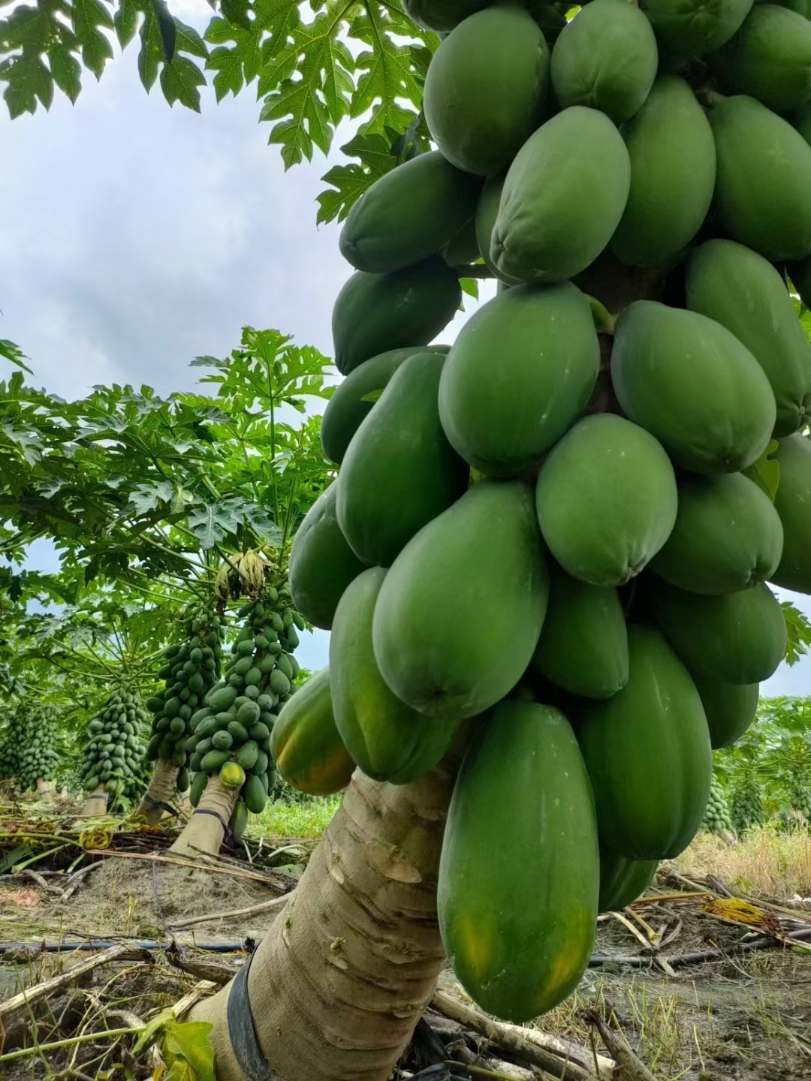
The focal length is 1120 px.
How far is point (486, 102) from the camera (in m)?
2.10
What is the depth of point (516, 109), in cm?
211.1
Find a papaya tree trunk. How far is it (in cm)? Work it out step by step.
Pixel: (208, 820)
Endpoints: (188, 855), (226, 788)
Apparent span = √((226 − 188)² + (855 − 788)²) = 77 px
Physical span ≈ 33.6 cm
Depth = focal length × physical span / apparent span = 1120 × 33.6 / 77 = 488.7 cm
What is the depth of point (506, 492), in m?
2.04
